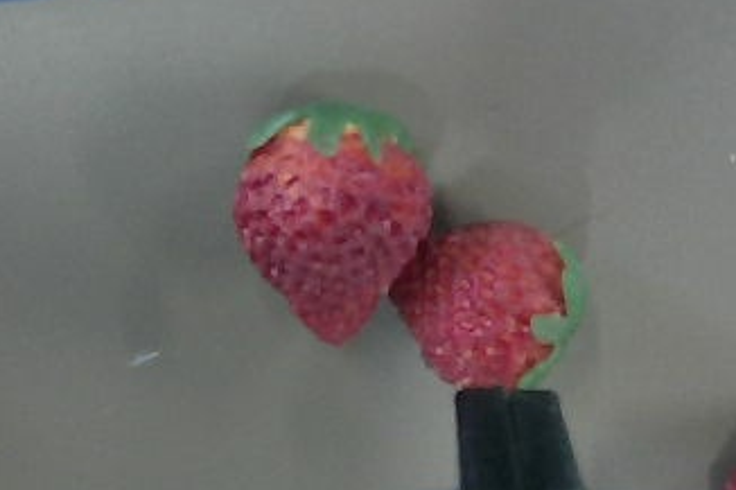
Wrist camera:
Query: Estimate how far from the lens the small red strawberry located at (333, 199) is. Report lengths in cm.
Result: It's 16.9 centimeters away.
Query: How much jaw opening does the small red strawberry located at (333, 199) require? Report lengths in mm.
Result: About 35 millimeters across.
